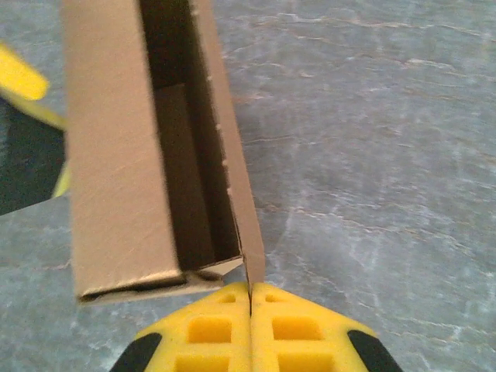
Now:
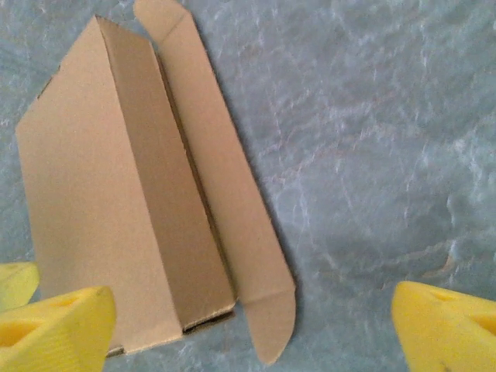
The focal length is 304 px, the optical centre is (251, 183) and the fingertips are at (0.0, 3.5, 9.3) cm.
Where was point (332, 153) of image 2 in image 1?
[411, 235]
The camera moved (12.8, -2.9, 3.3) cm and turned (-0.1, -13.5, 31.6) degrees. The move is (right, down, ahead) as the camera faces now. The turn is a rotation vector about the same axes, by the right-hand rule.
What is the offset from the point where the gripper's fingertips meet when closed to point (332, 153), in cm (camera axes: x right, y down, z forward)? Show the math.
Match in image 1: (411, 235)
Lens distortion: small
Corrected for the turn = (411, 235) rotated by (0.1, 13.5, -31.6) degrees = (519, 114)
Disparity in x = 519 - 332 = 187 px
Pixels from centre = 519 - 251 = 268 px
Depth = (focal length * move right - pixels from centre * move ahead) / disparity = (304 * 12.8 - 268 * 3.3) / 187 = (3891.2 - 884.4) / 187 = 3006.8 / 187 = 16.1 cm
Right of the camera = (x - centre x) * depth / focal length = (332 - 251) * 16.1 / 304 = 4.3 cm
Down from the camera = (y - centre y) * depth / focal length = (153 - 183) * 16.1 / 304 = -1.6 cm
Offset = (right, down, depth) - fingertips = (4.3, -1.6, 16.1) - (0.0, 3.5, 9.3) = (4.3, -5.1, 6.8) cm
If I closed now, would that point be between the fingertips? no
